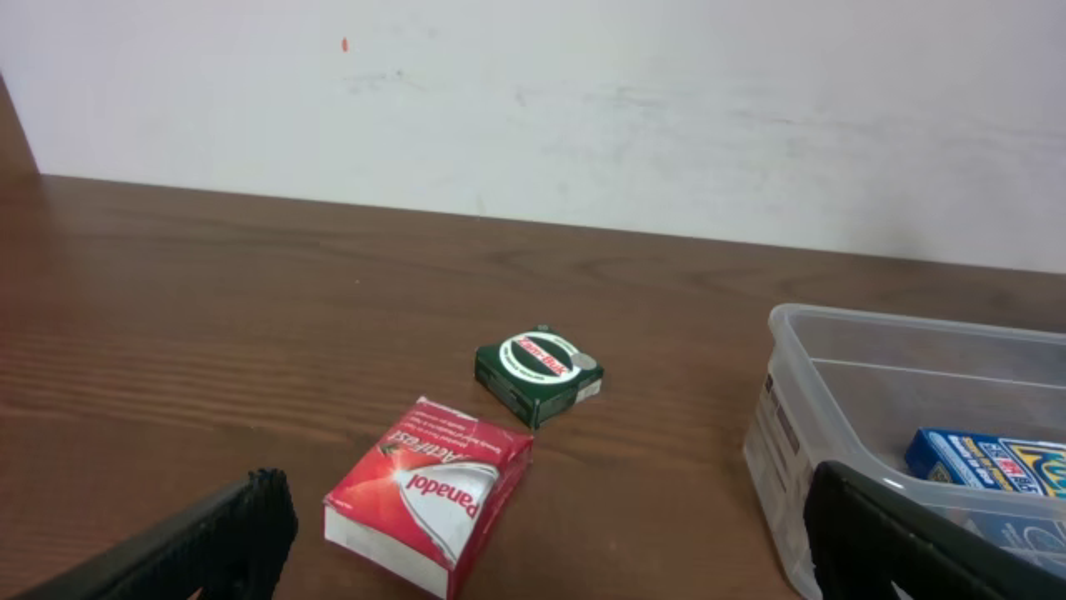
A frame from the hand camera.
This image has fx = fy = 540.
Guess how far the red box located at x=417, y=502 is from the lens. About 24.6 cm.
Teleop here, how wide is the dark green Zam-Buk ointment box located at x=538, y=374 so I can set the jaws? About 6.2 cm.
